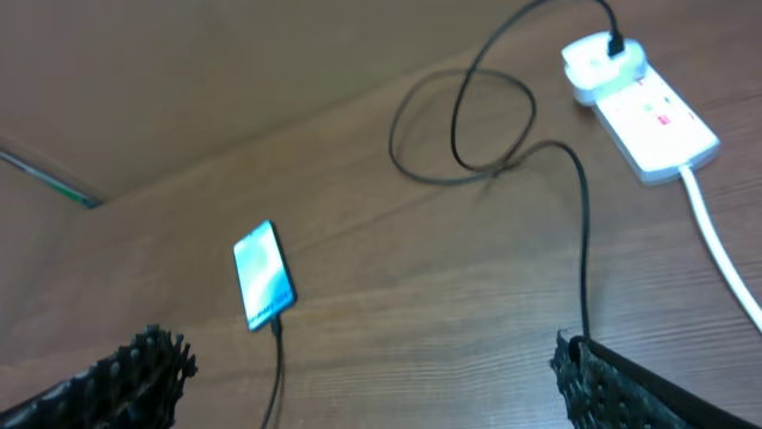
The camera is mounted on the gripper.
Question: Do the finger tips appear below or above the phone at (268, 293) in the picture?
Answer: below

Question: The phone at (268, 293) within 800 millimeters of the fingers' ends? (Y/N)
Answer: Y

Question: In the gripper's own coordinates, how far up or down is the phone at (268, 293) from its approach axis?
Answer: down: 233 millimeters

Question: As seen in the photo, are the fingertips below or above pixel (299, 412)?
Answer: above

